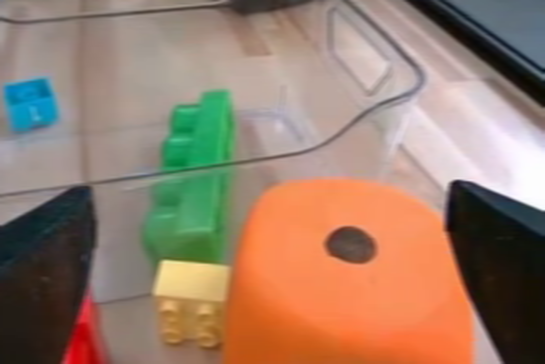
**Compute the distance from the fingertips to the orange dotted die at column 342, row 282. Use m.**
0.075 m.

